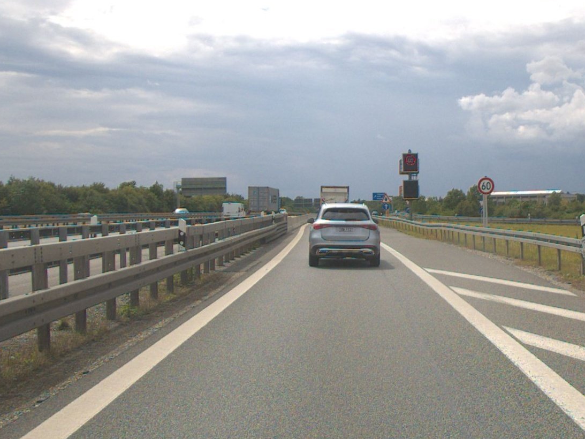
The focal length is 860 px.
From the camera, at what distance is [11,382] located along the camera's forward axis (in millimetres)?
7999

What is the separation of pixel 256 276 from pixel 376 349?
10.7 metres

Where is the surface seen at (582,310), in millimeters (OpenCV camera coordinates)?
(4435, 1344, 12936)

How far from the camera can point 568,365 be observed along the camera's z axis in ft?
27.6

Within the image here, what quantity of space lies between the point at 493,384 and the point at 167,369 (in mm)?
3153

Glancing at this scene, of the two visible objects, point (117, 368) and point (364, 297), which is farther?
point (364, 297)

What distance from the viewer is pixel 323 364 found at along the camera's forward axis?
857 centimetres

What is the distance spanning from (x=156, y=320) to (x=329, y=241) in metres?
9.40

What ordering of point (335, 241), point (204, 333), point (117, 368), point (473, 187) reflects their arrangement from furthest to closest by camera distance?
point (473, 187) → point (335, 241) → point (204, 333) → point (117, 368)

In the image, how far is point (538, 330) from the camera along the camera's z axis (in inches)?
432

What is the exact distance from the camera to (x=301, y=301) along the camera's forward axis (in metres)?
14.7

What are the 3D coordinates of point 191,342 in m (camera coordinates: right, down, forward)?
(-1.15, 1.36, 10.17)

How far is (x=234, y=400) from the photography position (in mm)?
7066

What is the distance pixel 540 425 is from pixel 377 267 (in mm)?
16010

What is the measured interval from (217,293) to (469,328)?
6738 millimetres

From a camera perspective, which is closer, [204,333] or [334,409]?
[334,409]

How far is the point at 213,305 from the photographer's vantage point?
1413 centimetres

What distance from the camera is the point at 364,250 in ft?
70.2

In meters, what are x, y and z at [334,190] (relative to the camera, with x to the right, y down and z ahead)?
(3.26, -2.10, 66.52)

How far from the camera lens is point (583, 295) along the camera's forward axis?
51.1 ft

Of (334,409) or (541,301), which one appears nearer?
(334,409)

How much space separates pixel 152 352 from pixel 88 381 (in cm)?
158

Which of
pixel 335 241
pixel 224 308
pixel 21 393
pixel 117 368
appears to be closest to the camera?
pixel 21 393
